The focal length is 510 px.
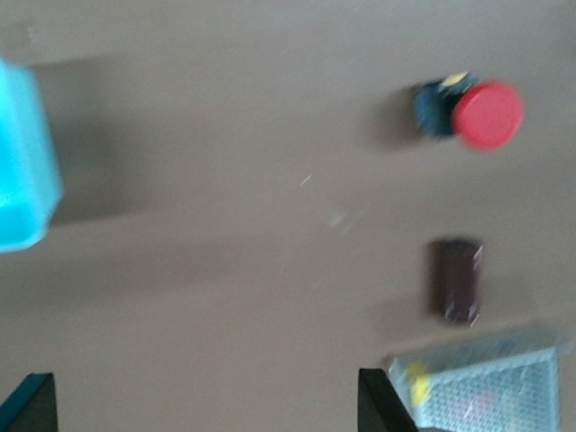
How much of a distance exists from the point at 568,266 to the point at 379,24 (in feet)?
0.807

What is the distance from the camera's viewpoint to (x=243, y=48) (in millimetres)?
339

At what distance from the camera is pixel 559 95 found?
0.385m

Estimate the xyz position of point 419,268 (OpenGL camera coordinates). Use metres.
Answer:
(0.101, -0.040, -0.408)

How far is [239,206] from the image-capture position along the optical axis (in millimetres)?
371

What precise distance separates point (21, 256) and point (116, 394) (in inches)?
5.21

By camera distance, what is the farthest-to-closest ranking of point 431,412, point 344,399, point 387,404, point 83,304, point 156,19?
point 344,399 → point 431,412 → point 83,304 → point 156,19 → point 387,404

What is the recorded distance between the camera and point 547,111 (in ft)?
1.269

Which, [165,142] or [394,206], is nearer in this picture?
[165,142]

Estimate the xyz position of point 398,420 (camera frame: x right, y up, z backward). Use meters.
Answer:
(0.025, -0.048, -0.124)

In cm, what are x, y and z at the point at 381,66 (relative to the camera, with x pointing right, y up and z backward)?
(6.4, 10.4, -35.8)

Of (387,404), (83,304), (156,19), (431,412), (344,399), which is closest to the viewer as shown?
(387,404)

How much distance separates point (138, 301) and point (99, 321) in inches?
1.32

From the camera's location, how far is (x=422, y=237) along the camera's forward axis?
0.401 metres

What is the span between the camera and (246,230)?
0.377 metres

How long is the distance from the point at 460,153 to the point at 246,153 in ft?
0.518

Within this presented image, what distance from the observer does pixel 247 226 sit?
0.377 metres

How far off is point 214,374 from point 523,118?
0.304m

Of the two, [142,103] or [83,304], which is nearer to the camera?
[142,103]

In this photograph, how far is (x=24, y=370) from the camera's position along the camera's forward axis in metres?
0.383

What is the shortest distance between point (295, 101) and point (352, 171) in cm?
6.6

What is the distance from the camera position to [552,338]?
1.404 feet

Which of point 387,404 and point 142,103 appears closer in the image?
point 387,404
